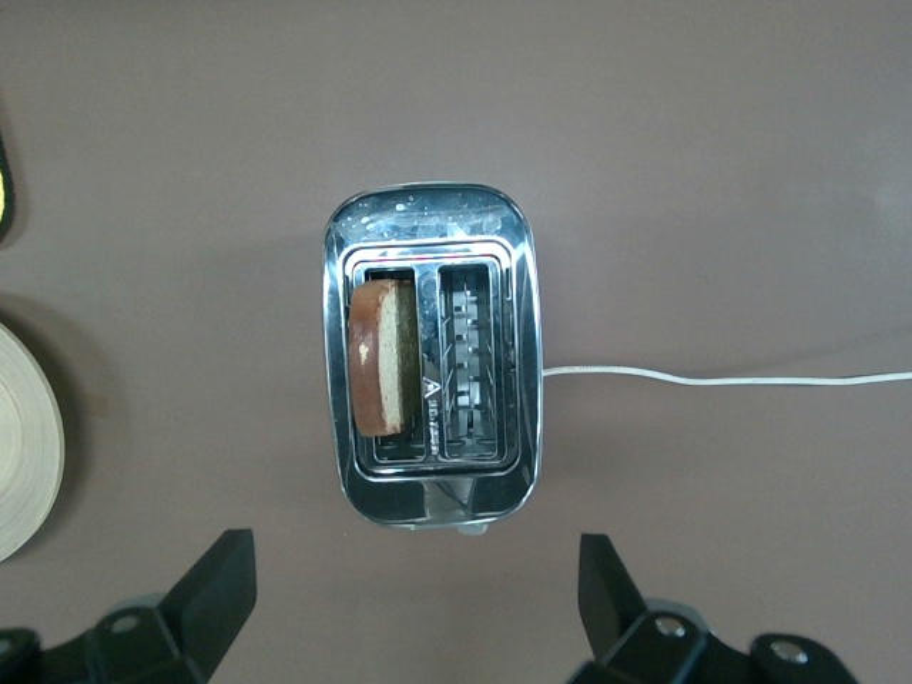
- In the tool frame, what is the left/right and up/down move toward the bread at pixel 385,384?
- Left by 35 millimetres, up by 11 millimetres.
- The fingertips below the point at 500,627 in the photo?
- No.
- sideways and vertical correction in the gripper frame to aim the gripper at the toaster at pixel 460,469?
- Right by 14 millimetres, down by 58 millimetres.
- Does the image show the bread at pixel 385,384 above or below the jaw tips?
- Above.
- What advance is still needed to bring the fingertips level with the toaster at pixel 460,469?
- 232 millimetres.
